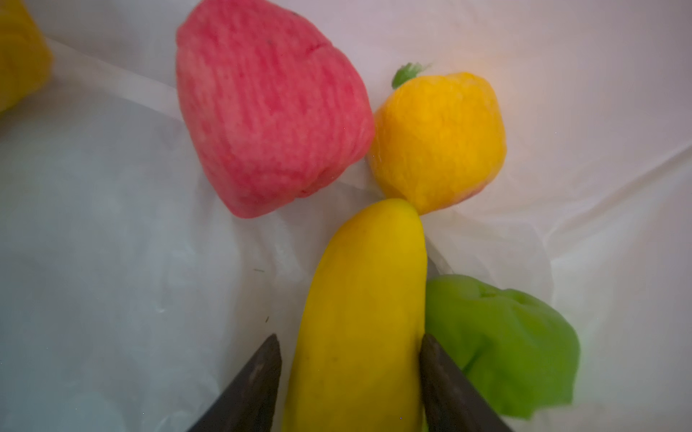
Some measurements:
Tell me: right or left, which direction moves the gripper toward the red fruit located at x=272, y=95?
Left
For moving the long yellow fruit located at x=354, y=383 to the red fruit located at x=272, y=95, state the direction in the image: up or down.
Up
